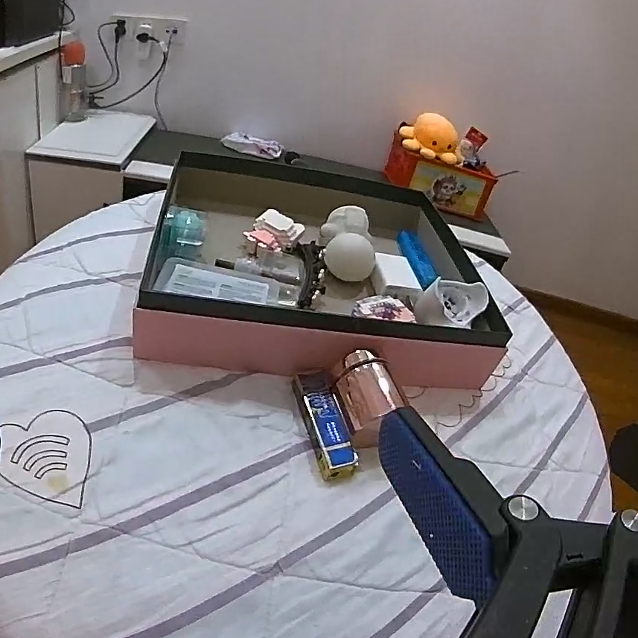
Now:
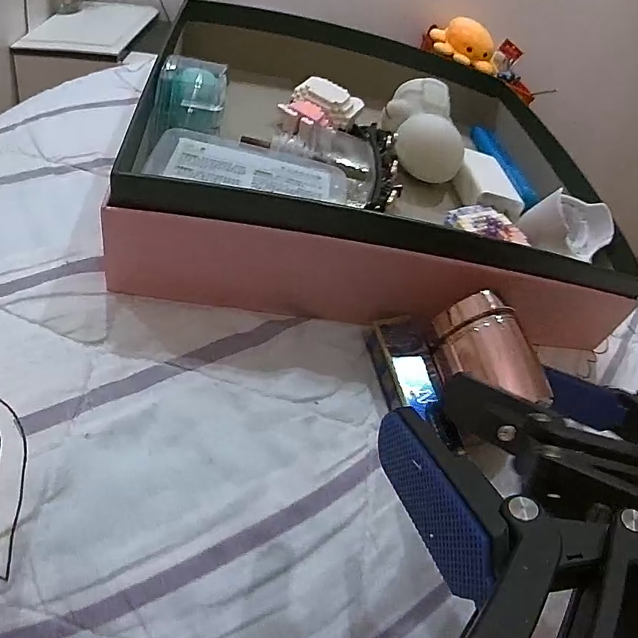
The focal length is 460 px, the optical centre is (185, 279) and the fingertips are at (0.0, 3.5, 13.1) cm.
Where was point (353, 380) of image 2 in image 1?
[283, 407]
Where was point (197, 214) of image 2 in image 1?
[188, 313]
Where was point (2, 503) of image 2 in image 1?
[77, 468]
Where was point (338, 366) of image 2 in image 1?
[274, 399]
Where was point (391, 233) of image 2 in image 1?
[309, 321]
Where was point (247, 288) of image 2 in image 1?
[218, 355]
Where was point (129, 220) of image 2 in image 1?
[147, 316]
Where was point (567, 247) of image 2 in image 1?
[447, 318]
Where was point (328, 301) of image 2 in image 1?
[267, 362]
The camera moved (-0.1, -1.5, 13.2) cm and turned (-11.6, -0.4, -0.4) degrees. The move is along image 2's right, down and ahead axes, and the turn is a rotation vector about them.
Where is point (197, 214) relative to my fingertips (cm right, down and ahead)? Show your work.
Same point in image 1: (188, 313)
Lens distortion: small
Corrected for the turn = (188, 313) rotated by (11.6, 0.4, 0.4) degrees = (191, 220)
Parallax in x = 191 − 197 = -6 px, too small to triangulate
Depth by eye ≈ 15.8 cm
Right of the camera = (x − centre x) × depth ÷ focal length = (197 − 185) × 15.8 ÷ 460 = 0.4 cm
Down from the camera = (y − centre y) × depth ÷ focal length = (214 − 279) × 15.8 ÷ 460 = -2.2 cm
Offset = (right, down, depth) − fingertips = (0.4, -2.2, 15.8) − (0.0, 3.5, 13.1) = (0.4, -5.7, 2.7) cm
Is that point where the fingertips would close? no
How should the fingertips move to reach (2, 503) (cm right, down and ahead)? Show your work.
Same point in image 1: (77, 468)
Lens distortion: large, but it mostly cancels out here
Corrected for the turn = (77, 468) rotated by (11.6, 0.4, 0.4) degrees = (86, 365)
Parallax in y = 365 − 503 = -138 px
Pixels from centre = 365 − 279 = 86 px
Depth = (focal length × move down − pixels from centre × move ahead) ÷ parallax = (460 × (-1.5) − 86 × 13.2) ÷ (-138) = (-690 − 1135.2) ÷ (-138) = -1825.2 ÷ (-138) = 13.2 cm
Right of the camera ≈ -6.2 cm
Down from the camera ≈ 7.5 cm
Offset = (right, down, depth) − fingertips = (-6.2, 7.5, 13.2) − (0.0, 3.5, 13.1) = (-6.2, 4.0, 0.1) cm
Is that point where the fingertips would close? no
